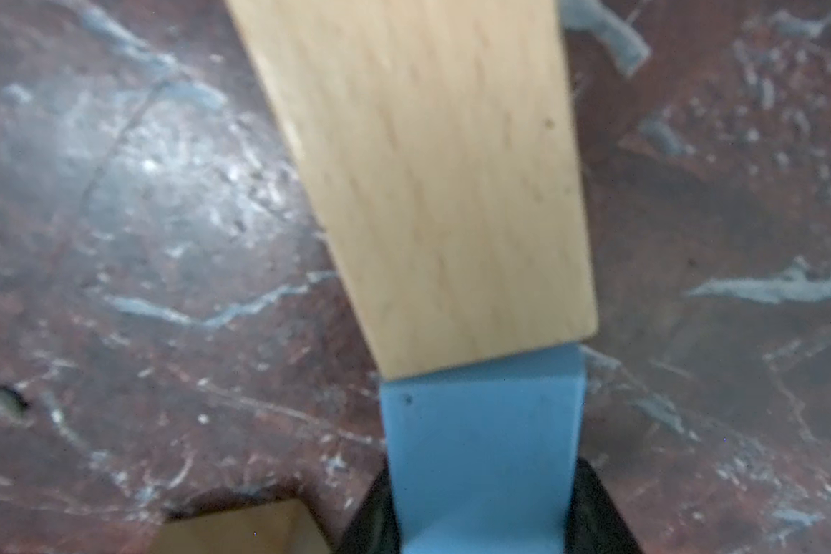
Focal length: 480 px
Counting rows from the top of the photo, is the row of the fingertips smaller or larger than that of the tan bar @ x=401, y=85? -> larger
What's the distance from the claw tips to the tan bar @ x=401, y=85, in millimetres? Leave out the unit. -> 79
